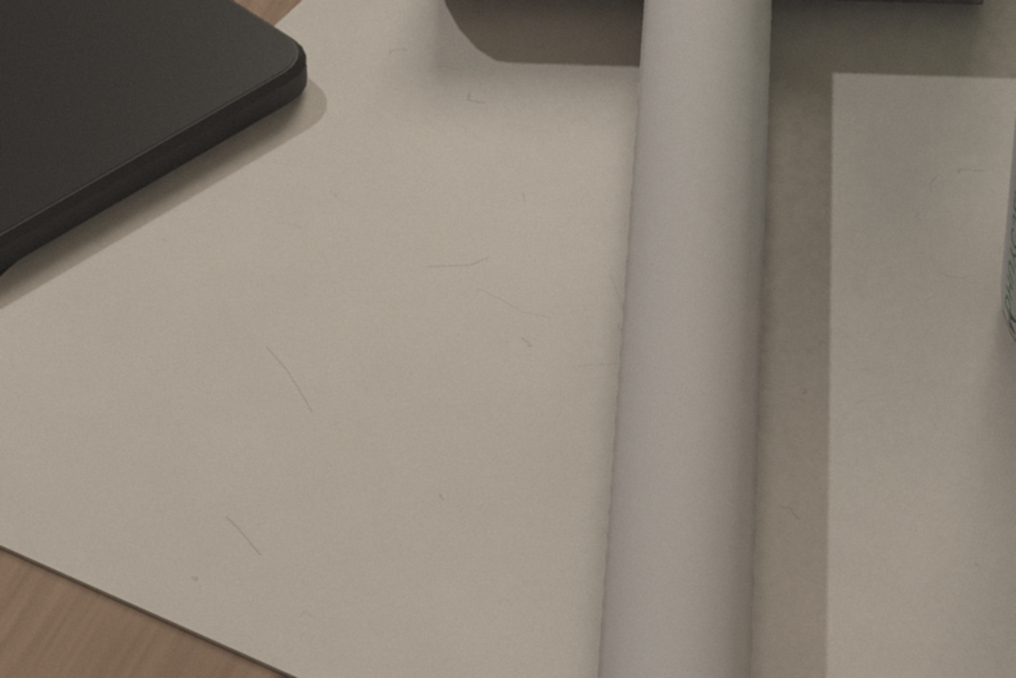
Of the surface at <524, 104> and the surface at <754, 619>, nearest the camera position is the surface at <754, 619>.
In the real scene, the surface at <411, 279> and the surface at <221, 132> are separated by 55 millimeters, point to point.
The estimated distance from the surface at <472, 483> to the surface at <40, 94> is 133 millimeters.
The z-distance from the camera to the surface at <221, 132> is 789 millimeters.
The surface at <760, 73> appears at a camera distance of 777 millimeters.
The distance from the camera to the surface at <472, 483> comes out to 719 millimeters.
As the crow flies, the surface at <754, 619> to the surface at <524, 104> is 149 millimeters.
